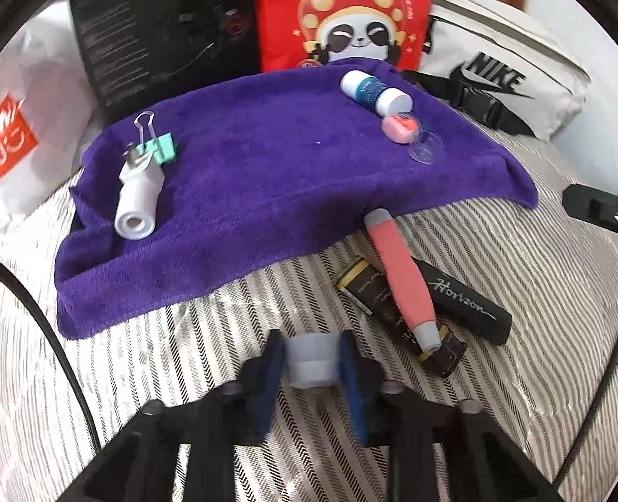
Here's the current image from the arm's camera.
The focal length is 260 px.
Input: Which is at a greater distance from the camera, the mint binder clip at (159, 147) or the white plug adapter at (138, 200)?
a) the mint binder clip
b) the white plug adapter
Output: a)
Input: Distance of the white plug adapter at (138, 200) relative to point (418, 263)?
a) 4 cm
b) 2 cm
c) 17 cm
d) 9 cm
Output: c)
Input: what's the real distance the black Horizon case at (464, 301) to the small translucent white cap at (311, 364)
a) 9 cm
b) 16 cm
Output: a)
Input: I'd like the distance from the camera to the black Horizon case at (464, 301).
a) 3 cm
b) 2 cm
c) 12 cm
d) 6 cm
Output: c)
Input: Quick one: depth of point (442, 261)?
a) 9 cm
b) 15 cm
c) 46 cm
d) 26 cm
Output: b)
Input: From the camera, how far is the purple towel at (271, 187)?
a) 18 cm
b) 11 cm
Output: a)
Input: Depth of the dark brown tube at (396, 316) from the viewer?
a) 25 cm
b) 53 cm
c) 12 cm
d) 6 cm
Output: c)
